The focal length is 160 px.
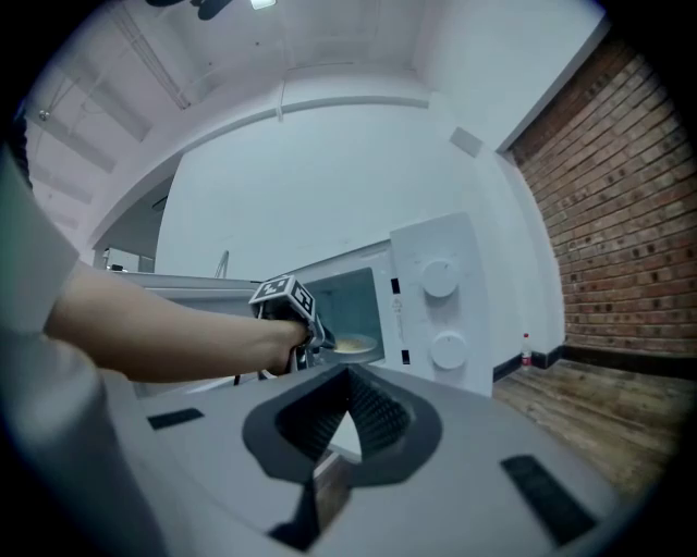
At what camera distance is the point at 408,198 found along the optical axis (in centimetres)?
79.2

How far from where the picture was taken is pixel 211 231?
0.769 meters

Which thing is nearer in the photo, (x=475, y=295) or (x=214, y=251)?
(x=475, y=295)

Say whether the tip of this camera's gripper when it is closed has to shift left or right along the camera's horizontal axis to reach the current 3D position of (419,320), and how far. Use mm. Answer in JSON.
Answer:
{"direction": "right", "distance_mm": 87}

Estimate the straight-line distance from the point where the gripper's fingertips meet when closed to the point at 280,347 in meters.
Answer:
0.130

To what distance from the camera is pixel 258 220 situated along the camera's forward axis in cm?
77.5

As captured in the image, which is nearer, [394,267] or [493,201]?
[394,267]

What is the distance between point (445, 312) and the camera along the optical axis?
16.1cm

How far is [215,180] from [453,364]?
1.454 metres

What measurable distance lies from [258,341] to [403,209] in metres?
0.846

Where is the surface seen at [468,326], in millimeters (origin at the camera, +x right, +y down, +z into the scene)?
(125, 46, 148)

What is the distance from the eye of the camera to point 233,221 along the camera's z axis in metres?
0.775

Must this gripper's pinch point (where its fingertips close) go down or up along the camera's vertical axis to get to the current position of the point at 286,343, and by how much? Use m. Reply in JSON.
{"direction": "down", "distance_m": 0.029}

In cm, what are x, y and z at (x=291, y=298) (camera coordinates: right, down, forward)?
(-8.1, 2.1, 22.0)

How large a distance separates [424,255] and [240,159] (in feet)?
4.394

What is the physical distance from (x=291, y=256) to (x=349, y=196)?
0.425m

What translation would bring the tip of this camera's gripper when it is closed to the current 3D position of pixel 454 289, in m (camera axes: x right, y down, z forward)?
(0.117, -0.046, 0.049)

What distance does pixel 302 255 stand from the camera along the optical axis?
749 mm

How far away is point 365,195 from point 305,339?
0.789 m

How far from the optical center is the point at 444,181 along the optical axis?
814mm

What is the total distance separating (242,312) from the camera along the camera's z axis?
31.1cm

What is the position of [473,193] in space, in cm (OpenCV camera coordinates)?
(76.6, -56.0, 80.4)

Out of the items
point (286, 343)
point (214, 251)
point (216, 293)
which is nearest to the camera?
point (286, 343)

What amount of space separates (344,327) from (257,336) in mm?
401

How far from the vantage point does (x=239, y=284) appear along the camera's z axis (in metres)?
0.311

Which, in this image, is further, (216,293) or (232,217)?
(232,217)

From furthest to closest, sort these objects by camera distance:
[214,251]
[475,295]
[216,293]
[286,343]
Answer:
[214,251] > [216,293] > [286,343] > [475,295]
